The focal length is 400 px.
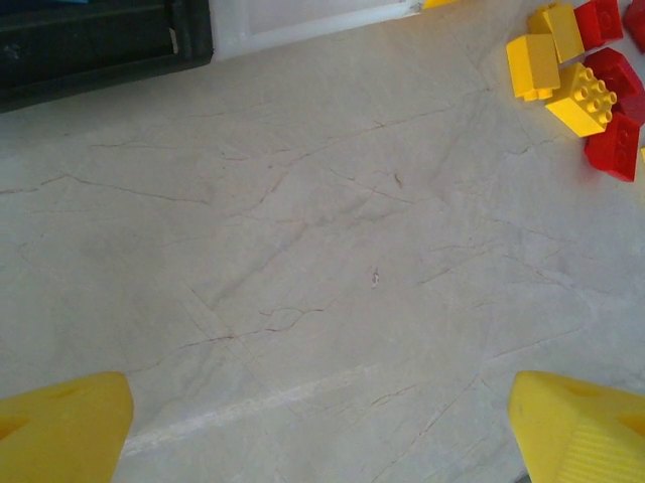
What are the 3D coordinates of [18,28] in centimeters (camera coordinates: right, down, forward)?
(-9.5, -6.8, 12.5)

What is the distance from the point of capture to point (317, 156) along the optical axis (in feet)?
0.716

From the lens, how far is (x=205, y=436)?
190 millimetres

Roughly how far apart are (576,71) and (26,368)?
0.377 meters

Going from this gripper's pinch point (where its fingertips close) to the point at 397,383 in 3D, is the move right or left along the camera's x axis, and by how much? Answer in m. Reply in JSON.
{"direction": "right", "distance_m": 0.048}

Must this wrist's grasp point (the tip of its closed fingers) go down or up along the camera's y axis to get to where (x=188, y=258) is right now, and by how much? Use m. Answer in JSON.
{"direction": "up", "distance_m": 0.028}

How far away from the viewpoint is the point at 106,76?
147 mm

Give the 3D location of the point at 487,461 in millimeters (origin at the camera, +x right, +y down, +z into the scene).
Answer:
(117, 150, 269)

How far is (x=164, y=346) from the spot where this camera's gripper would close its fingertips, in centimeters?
11.6

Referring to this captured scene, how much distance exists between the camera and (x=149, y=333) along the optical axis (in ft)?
0.592

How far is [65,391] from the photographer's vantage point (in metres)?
0.079

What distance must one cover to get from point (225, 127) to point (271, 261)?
7.1cm

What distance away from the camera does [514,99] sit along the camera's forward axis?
28.5 centimetres

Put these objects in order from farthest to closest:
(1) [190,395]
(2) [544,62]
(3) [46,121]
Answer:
(2) [544,62] > (1) [190,395] > (3) [46,121]

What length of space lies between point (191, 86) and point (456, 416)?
9.92 inches

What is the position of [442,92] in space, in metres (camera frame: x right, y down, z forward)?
(0.082, -0.099, 0.257)

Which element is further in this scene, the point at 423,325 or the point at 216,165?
the point at 423,325

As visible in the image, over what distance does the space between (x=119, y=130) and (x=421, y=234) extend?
6.92 inches

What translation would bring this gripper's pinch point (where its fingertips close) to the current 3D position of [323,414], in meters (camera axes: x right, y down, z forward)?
(0.003, 0.059, 0.124)

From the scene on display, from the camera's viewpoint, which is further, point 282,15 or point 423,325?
point 423,325

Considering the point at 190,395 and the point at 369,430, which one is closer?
the point at 190,395

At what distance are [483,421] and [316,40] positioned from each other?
265 mm

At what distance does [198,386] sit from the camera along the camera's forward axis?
18.9cm

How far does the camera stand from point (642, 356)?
351 millimetres

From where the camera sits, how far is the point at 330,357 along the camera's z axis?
0.719 feet

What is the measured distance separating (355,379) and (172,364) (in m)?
0.101

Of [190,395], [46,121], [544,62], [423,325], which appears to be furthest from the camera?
[544,62]
